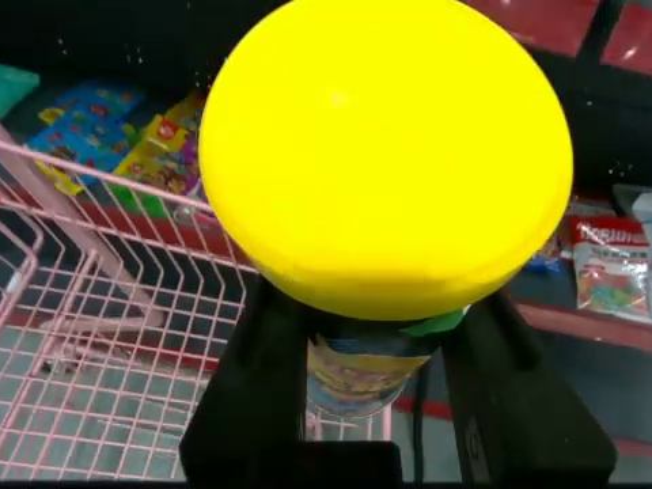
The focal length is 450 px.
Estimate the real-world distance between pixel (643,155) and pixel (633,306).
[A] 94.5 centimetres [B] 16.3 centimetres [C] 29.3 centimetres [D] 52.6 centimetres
[C] 29.3 centimetres
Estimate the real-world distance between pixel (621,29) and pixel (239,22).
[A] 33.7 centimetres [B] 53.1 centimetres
[B] 53.1 centimetres
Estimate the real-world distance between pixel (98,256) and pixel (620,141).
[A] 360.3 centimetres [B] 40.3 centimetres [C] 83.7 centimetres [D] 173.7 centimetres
[C] 83.7 centimetres
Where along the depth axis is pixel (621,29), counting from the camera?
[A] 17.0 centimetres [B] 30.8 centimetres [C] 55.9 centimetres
[B] 30.8 centimetres
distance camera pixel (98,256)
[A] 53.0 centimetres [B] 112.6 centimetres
[A] 53.0 centimetres
